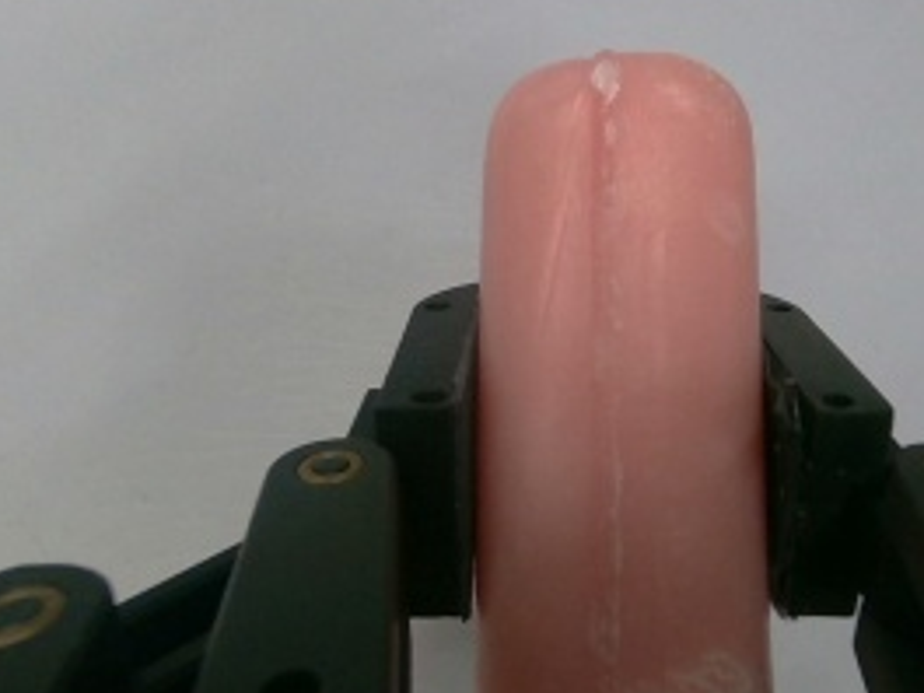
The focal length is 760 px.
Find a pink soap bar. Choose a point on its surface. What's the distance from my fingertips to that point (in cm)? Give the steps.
Where the fingertips would meet: pixel (586, 334), depth ≈ 10.8 cm
Pink soap bar: pixel (621, 603), depth ≈ 7.5 cm
Ahead = object depth − fingertip depth = 7.5 − 10.8 = -3.3 cm
Right of the fingertips ≈ 0.2 cm
Down from the fingertips ≈ 2.8 cm
Total distance = √(ahead² + right² + down²) = √((-3.3)² + 0.2² + 2.8²) = 4.3 cm
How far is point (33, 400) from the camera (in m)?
0.143
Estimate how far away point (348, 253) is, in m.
0.156
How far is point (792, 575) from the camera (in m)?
0.082
